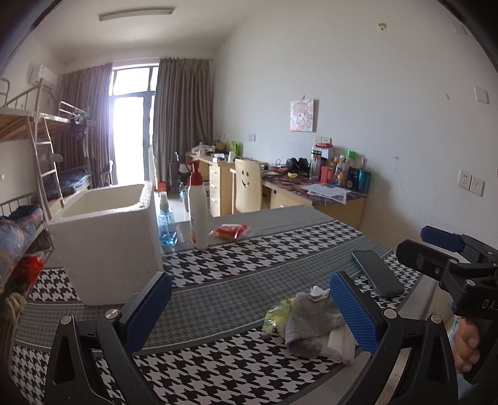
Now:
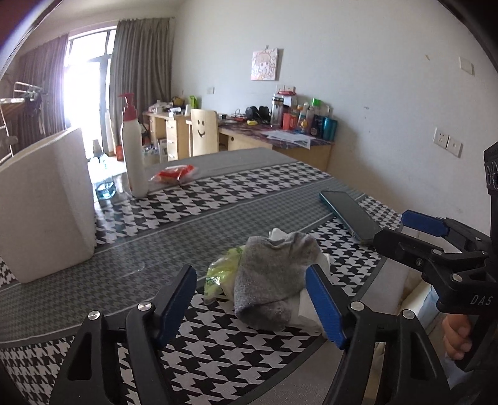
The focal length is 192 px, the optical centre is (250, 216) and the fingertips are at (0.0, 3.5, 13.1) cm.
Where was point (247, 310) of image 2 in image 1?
[293, 342]
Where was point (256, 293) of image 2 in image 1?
[301, 331]
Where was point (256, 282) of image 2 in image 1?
[301, 324]
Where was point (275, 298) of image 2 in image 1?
[313, 336]
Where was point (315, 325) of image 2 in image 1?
[338, 355]
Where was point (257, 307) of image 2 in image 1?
[300, 340]
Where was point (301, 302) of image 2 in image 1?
[330, 339]
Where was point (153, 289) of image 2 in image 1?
[222, 326]
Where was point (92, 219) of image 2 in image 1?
[161, 264]
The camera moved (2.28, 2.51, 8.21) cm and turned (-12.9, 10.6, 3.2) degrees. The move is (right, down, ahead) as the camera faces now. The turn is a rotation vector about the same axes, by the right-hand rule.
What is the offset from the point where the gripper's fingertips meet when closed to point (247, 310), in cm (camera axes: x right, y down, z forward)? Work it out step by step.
In image 1: (293, 342)
Lens distortion: too large to triangulate
Estimated depth ≈ 14.1 cm
Right of the camera ≈ -0.2 cm
Down from the camera ≈ 7.5 cm
From the fingertips = (right, down, depth) − fingertips = (-0.2, 7.5, 14.1) − (0.0, 3.5, 13.1) = (-0.2, 4.0, 1.0) cm
Between the fingers? no
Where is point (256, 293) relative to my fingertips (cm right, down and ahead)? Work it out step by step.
In image 1: (301, 331)
Lens distortion: too large to triangulate
Estimated depth ≈ 14.8 cm
Right of the camera ≈ 0.5 cm
Down from the camera ≈ 6.2 cm
From the fingertips = (right, down, depth) − fingertips = (0.5, 6.2, 14.8) − (0.0, 3.5, 13.1) = (0.5, 2.7, 1.7) cm
Between the fingers? no
